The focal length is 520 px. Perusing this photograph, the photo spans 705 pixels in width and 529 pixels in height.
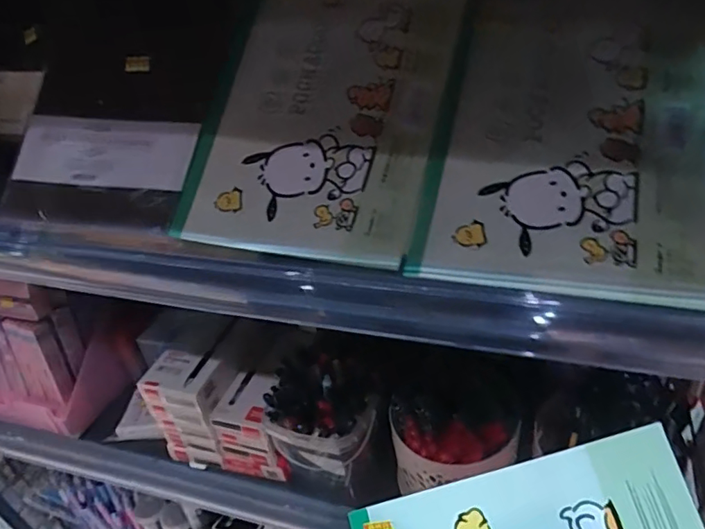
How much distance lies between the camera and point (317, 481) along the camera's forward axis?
22.90 inches

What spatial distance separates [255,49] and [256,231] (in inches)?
6.24

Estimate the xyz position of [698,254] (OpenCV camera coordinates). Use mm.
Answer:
(206, -6, 301)

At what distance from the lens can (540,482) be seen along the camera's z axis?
261 mm

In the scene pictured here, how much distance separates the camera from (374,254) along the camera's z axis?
35.1 centimetres

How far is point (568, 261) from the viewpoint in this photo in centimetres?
31.7

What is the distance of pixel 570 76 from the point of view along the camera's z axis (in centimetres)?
38.0

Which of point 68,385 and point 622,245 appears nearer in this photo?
point 622,245

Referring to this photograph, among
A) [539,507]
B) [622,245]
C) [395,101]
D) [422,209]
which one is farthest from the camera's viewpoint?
[395,101]

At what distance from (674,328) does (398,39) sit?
29.0 cm

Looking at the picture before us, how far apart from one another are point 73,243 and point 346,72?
0.26 m

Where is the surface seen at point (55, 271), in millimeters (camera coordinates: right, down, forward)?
(-251, 6, 455)

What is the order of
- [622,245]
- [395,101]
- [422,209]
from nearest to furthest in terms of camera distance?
1. [622,245]
2. [422,209]
3. [395,101]

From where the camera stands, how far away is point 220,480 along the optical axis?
24.40 inches

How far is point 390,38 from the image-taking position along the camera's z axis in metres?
0.42

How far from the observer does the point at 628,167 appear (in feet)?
1.12

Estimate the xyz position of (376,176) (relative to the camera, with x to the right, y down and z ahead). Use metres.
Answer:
(0.018, -0.064, 0.382)

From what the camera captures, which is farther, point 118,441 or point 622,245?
point 118,441

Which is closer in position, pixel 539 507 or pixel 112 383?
pixel 539 507

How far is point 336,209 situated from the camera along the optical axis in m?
0.38

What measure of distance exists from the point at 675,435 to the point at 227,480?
482 millimetres

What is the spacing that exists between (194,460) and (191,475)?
19 mm

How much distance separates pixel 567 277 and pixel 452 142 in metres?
0.13
